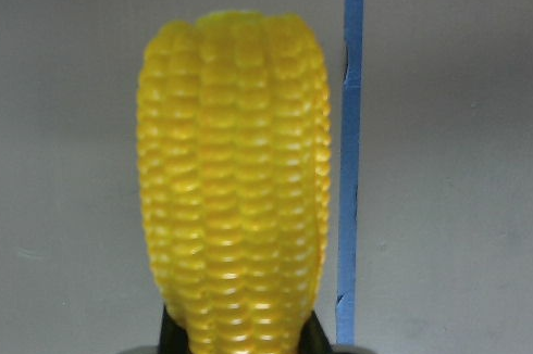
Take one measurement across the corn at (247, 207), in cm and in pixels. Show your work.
Real size ≈ 4.9 cm
Edges: (141, 207), (326, 207)
Size in the image = 326 − 141 = 185 px
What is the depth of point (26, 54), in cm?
27.1
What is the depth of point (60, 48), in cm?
27.0
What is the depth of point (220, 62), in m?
0.119
